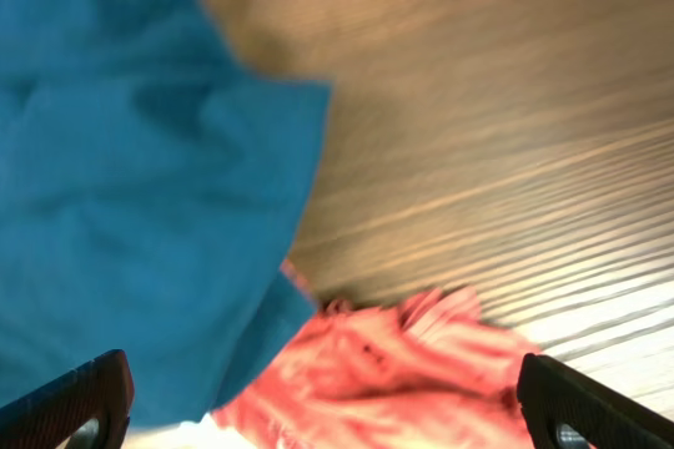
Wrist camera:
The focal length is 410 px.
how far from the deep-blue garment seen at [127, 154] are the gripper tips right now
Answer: 24.6 centimeters
